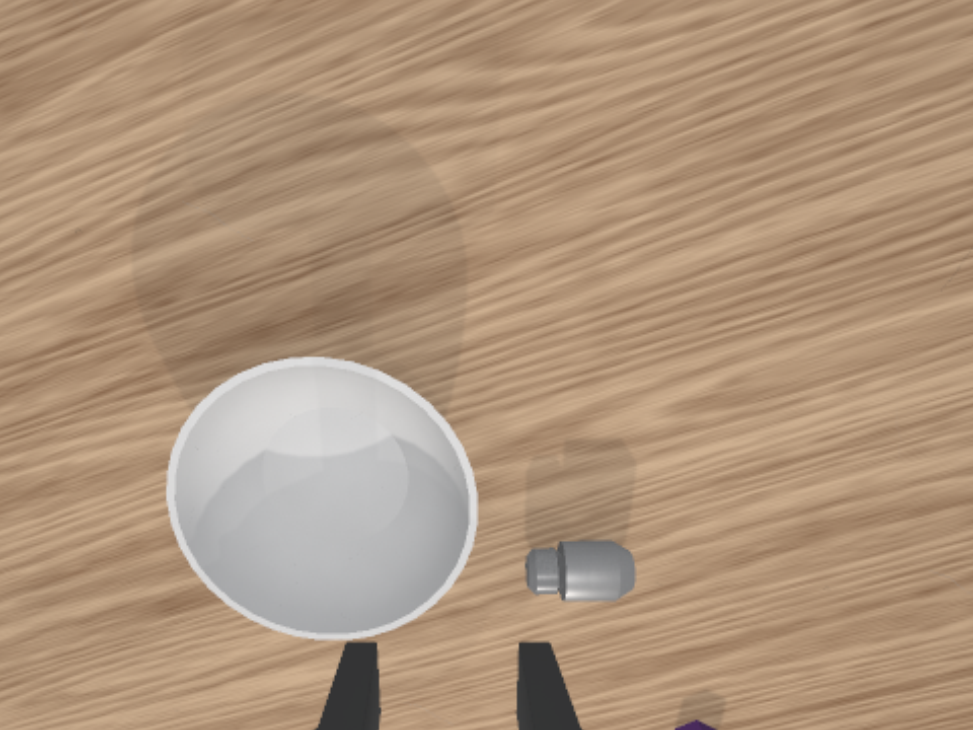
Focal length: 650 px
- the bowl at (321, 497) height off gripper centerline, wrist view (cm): 0.5 up
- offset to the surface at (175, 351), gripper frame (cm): 10.6 to the left, 6.4 up, 10.8 forward
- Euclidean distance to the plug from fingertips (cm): 10.2
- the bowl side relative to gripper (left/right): left
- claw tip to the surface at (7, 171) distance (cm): 23.1
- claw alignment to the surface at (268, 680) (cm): 8.3 to the left, 9.3 down
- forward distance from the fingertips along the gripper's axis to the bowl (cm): 10.4
